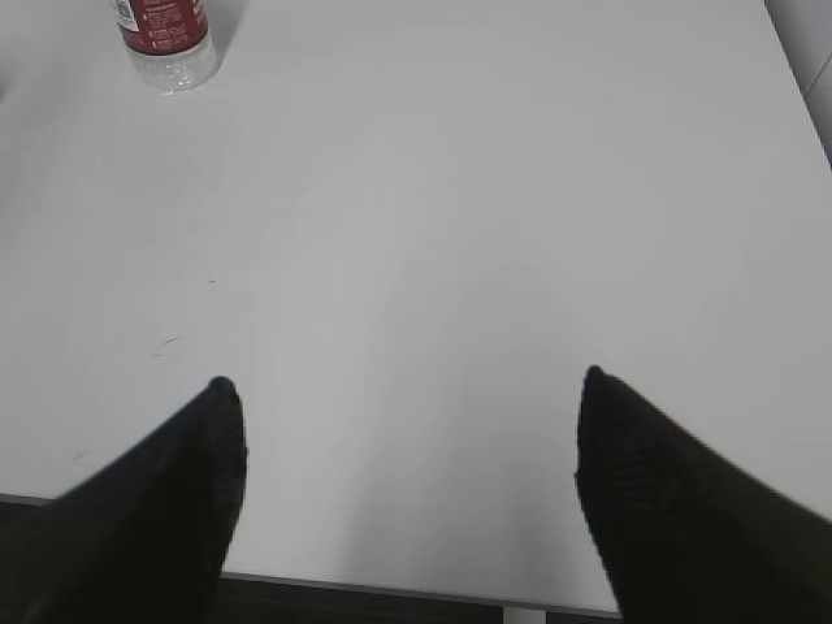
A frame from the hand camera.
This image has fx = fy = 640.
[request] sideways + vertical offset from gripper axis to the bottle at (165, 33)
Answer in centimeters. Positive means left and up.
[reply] 17.2, 4.9
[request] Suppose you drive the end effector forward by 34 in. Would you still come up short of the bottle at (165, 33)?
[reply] No.
